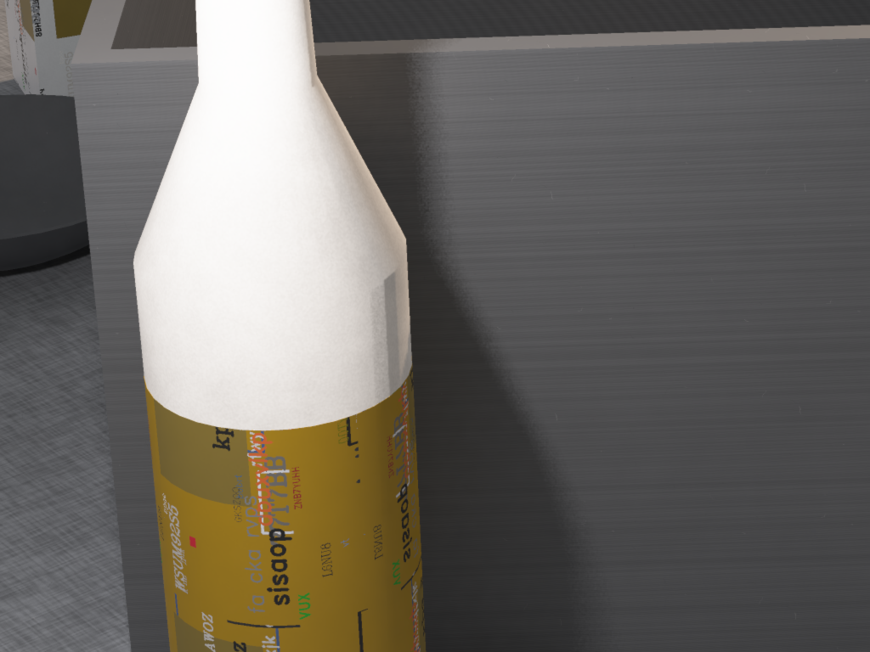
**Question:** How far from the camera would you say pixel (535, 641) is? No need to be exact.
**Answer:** around 920 mm

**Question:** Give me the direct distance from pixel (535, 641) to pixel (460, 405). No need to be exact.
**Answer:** around 90 mm

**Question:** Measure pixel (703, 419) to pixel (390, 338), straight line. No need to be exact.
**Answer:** around 141 mm

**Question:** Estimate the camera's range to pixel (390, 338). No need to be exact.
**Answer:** around 782 mm

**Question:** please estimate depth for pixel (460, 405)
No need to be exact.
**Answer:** around 881 mm

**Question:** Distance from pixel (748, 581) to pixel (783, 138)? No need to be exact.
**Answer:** around 154 mm

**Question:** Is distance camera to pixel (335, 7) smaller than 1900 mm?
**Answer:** yes

